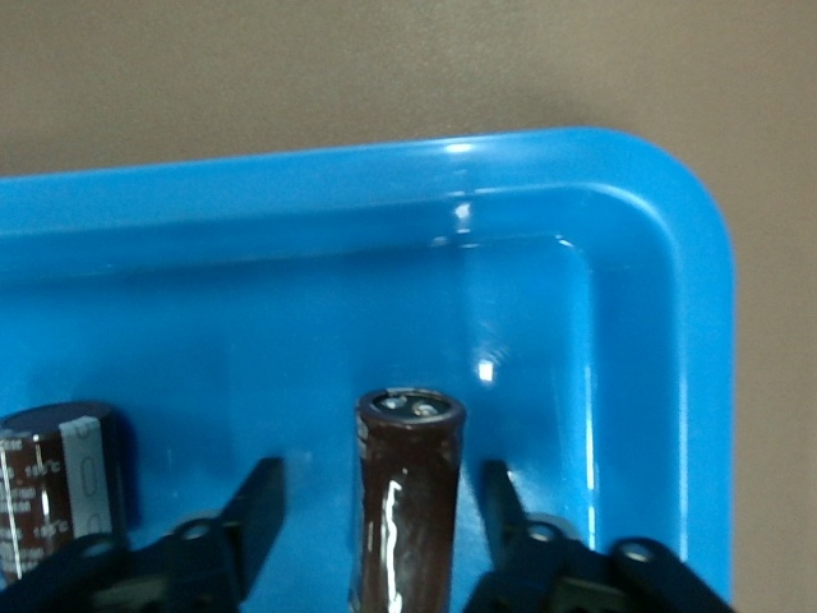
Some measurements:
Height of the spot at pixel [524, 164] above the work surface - 32 mm
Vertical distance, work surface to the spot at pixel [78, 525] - 28 mm
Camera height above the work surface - 146 mm
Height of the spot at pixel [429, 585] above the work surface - 32 mm
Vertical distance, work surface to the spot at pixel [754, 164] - 0 mm
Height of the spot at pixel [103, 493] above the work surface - 21 mm
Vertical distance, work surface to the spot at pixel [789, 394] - 0 mm
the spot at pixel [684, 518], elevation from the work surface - 32 mm
